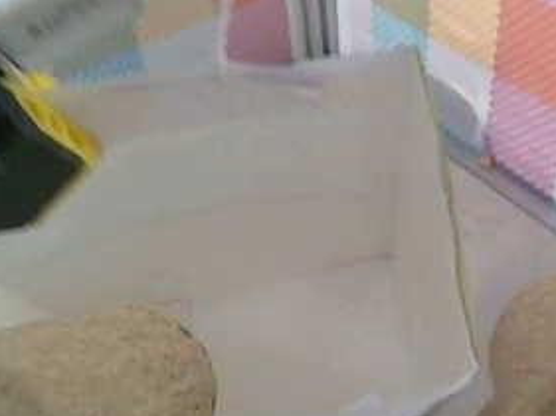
**In this picture, how far from the camera is the spot at x=545, y=153? Measure in cm.**
approx. 67 cm

**From the viewpoint of this shot, is the spot at x=531, y=189 under 100 cm away? (yes/no)**
yes

**Would the spot at x=471, y=84 be farther from the viewpoint than the spot at x=345, y=4? (yes/no)**
no

